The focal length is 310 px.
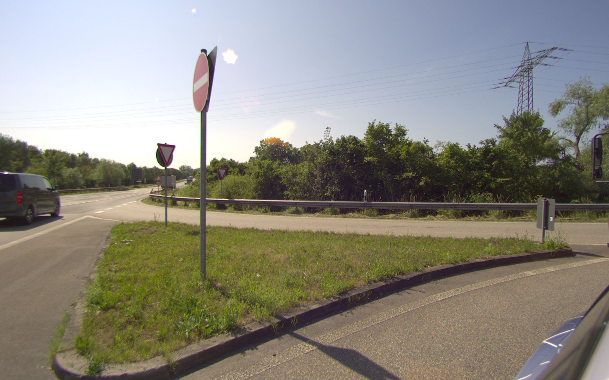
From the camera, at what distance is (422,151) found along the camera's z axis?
74.2ft

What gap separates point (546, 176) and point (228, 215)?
82.3ft

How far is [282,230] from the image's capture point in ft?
31.5

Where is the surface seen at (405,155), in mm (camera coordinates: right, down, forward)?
(7550, -2156, 22546)

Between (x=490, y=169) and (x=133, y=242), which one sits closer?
(x=133, y=242)

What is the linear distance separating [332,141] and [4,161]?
210ft

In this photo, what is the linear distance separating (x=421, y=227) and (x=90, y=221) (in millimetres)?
13311

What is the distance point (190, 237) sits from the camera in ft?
27.1

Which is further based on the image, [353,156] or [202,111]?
[353,156]

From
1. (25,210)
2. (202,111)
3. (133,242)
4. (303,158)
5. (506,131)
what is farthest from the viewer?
(506,131)

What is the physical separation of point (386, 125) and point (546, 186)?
1451cm

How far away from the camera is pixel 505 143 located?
28.0 metres

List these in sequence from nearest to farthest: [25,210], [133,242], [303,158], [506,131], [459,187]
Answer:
[133,242]
[25,210]
[459,187]
[303,158]
[506,131]

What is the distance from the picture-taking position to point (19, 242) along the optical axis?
8156 millimetres

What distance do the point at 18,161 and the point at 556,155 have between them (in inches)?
3475

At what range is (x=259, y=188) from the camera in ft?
92.4

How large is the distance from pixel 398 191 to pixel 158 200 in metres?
20.1

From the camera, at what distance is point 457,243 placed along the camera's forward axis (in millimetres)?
7660

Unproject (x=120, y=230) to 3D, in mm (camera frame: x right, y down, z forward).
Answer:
(-5185, 1225, 9080)

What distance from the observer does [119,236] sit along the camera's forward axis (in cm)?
813

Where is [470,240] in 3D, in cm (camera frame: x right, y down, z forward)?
(424, 131, 787)

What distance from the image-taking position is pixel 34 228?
10.8m

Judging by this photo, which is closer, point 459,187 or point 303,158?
point 459,187
